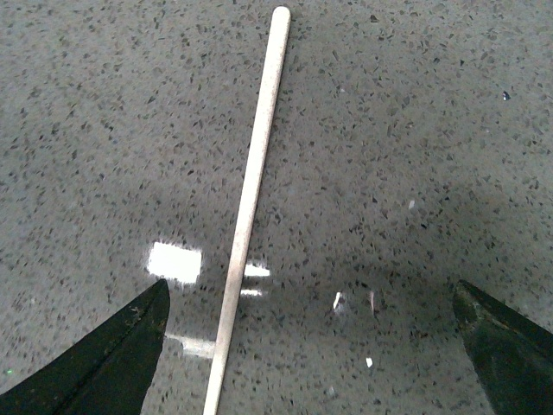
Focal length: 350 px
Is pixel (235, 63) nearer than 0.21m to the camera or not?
Yes

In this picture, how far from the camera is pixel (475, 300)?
Approximately 0.090m

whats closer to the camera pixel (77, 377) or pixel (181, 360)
Pixel (77, 377)

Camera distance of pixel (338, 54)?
Approximately 0.142m

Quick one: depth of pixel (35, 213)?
Approximately 0.152m

